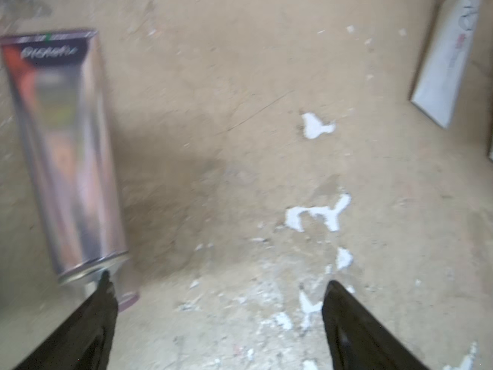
- how far do I still have to push forward to be even with the shiny-ended tube @ <54, 64>
- 9.5 centimeters
- For the shiny-ended tube @ <54, 64>, what's the left/right correction for the gripper?
- Left 10.1 centimeters
